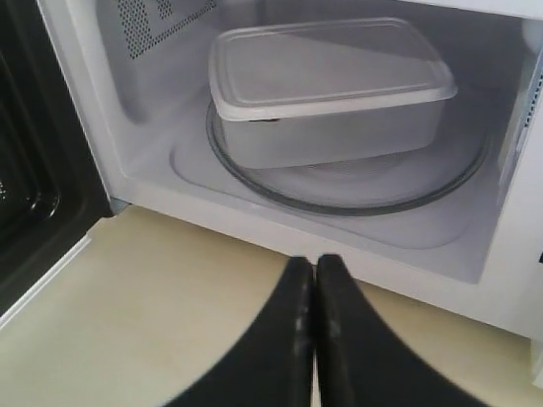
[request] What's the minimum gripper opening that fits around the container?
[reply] 18.7 cm
